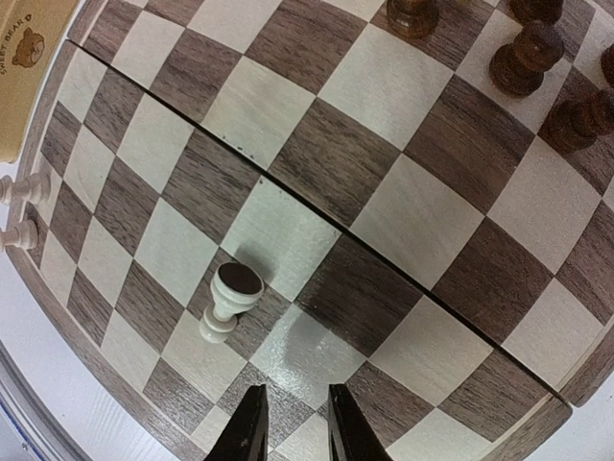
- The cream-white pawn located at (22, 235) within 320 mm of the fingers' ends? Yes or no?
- Yes.
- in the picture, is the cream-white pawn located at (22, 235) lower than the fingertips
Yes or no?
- No.
